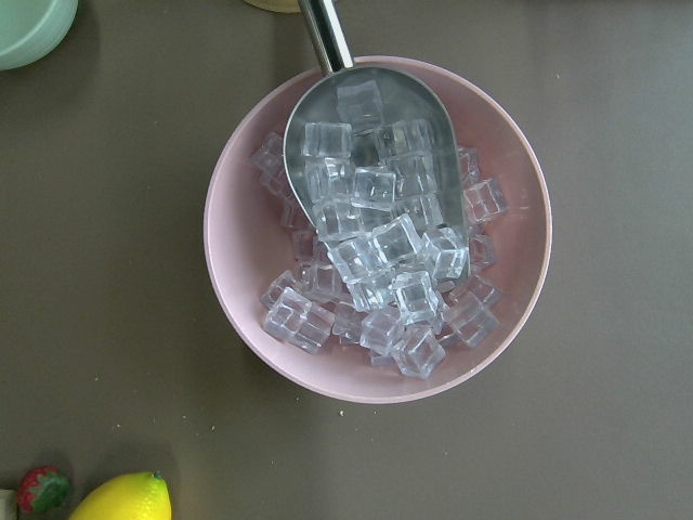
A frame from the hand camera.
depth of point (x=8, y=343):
15.2 in
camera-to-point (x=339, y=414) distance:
14.9 in
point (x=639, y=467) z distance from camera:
14.7 in
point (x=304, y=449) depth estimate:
14.9 in
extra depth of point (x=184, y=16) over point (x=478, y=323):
3.6 in
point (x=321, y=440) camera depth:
14.9 in
